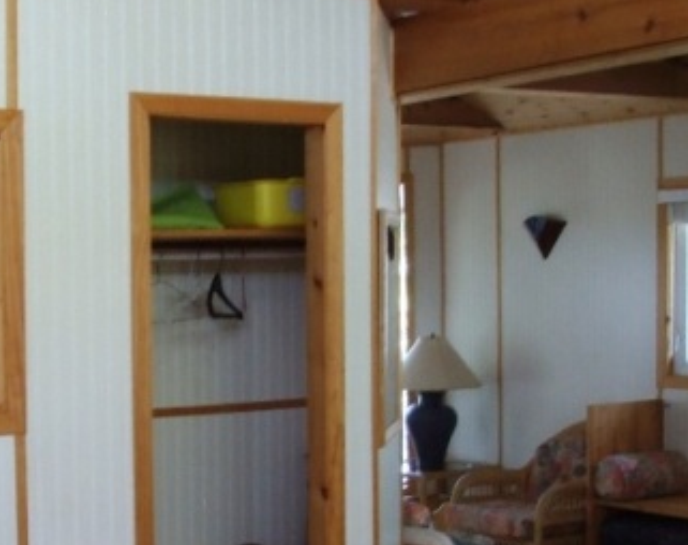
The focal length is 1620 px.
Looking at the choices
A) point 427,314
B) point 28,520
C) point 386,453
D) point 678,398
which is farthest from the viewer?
point 427,314

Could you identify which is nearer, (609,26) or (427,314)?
(609,26)

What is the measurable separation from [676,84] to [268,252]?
8.90 feet

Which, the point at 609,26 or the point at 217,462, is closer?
the point at 609,26

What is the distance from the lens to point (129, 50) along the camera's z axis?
4041mm

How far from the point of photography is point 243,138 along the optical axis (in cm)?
523

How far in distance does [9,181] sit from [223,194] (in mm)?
1157

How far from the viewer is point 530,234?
8.54 m

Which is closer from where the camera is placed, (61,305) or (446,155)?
(61,305)

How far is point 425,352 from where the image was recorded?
8.50m

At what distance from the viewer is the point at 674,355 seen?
7.79 meters

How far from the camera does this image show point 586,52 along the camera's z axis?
430 centimetres

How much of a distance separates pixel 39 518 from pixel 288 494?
1.44 metres

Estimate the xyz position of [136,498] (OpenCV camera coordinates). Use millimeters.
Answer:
(-521, 567, 4029)

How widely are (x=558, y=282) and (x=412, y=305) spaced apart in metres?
1.06

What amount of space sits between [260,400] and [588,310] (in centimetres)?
344

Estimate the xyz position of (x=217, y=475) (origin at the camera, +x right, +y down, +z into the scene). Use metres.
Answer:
(-0.40, 0.63, 5.05)

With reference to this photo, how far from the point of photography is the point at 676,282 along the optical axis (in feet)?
25.5

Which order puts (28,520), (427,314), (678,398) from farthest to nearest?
1. (427,314)
2. (678,398)
3. (28,520)

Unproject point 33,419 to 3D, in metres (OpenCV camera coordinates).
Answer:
(-0.75, 0.35, 3.87)

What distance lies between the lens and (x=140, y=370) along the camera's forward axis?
159 inches

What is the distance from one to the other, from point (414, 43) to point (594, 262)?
3498 mm

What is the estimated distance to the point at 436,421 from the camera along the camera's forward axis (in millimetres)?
8645
